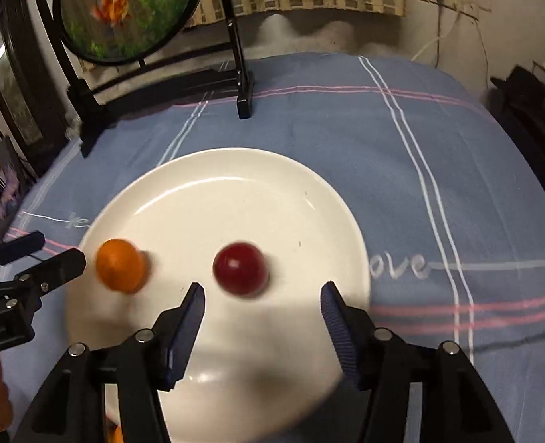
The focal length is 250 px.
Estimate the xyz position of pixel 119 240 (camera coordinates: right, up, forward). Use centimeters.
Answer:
(-12.7, -1.6, 17.5)

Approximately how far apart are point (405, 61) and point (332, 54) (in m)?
0.165

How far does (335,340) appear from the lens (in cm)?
8.9

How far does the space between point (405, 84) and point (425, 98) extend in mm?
49

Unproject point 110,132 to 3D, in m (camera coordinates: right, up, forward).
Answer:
(-0.332, 0.187, 0.401)

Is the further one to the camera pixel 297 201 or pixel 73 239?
pixel 73 239

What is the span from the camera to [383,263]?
0.567 feet

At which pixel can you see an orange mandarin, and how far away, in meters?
(120, 265), 0.169 meters

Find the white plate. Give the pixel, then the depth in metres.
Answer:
[227,180], 0.234 metres

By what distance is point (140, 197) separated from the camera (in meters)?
0.232

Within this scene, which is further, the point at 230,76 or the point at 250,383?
the point at 230,76

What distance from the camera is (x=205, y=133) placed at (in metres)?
0.330

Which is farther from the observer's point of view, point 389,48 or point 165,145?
point 389,48

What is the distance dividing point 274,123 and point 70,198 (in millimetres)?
339

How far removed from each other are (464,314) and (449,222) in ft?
0.279

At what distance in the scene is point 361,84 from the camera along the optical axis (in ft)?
1.091

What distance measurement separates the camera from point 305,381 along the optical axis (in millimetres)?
123

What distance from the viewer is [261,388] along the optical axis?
13.1 centimetres

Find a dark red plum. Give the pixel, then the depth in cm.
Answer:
(240, 269), 15.3 cm

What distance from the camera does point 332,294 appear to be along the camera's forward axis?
0.335 ft
